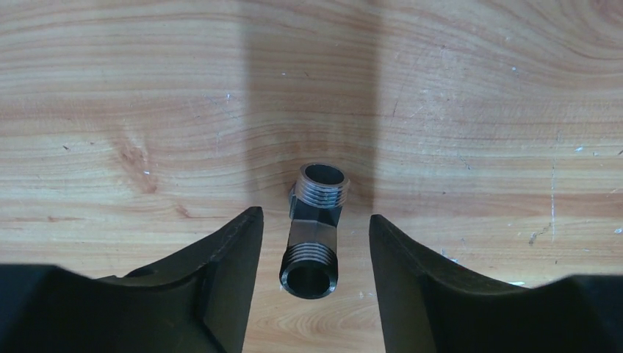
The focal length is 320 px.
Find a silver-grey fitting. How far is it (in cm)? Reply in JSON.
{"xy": [308, 273], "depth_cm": 11.0}
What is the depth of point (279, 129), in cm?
13.7
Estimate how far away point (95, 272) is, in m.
0.193
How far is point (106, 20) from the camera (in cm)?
11.9
